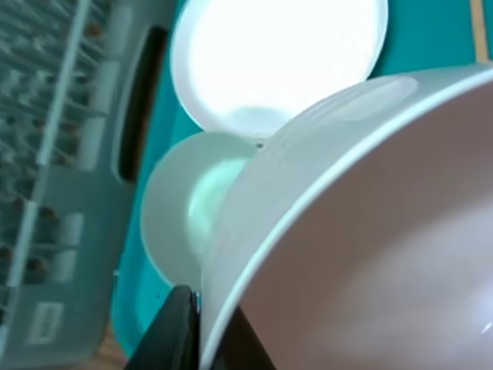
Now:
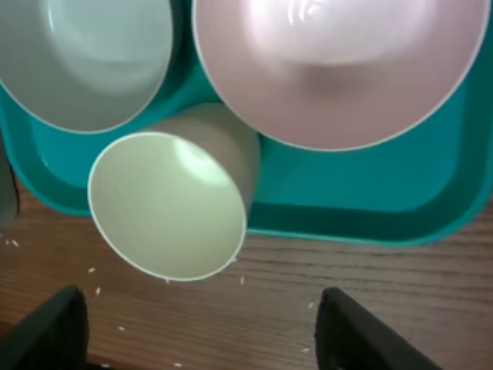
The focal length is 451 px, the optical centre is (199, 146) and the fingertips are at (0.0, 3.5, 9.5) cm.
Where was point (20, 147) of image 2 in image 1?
[126, 291]
